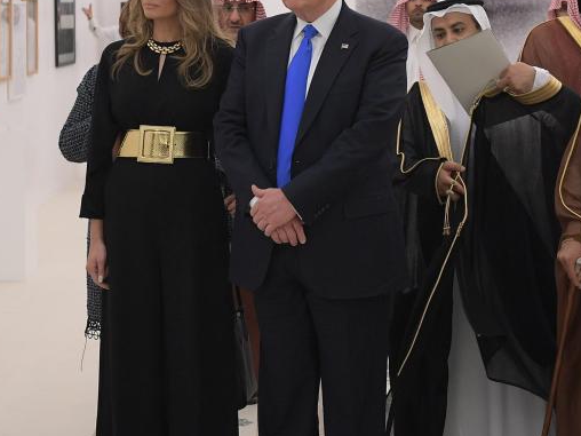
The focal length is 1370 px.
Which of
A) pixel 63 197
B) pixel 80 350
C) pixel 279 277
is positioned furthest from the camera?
pixel 63 197

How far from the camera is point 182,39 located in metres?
3.88

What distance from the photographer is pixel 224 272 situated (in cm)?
392

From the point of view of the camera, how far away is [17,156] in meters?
8.42

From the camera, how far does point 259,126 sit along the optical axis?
12.2 feet

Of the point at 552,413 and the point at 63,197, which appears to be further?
the point at 63,197

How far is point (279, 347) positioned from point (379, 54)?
2.76 feet

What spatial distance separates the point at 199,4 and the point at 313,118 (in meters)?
0.50

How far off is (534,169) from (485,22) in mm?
488

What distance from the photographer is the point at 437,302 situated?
14.1ft

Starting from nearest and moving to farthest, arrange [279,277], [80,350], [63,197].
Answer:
[279,277]
[80,350]
[63,197]

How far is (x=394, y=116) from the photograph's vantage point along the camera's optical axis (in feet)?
12.0

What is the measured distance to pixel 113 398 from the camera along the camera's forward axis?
3907 mm

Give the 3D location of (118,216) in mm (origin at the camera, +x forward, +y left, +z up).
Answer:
(3888, 486, 3)

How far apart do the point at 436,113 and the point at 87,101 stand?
1105mm

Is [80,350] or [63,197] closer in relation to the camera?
[80,350]

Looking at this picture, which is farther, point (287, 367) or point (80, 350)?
point (80, 350)

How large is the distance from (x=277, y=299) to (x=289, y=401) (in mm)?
293

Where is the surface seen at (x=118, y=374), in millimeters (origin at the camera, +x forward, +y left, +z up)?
(3890, 486, -442)

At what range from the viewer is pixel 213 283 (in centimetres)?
389

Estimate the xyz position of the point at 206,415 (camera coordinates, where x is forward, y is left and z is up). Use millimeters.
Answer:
(3907, 238, -562)

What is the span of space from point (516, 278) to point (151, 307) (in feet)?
3.81

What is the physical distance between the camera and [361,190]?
3673 millimetres
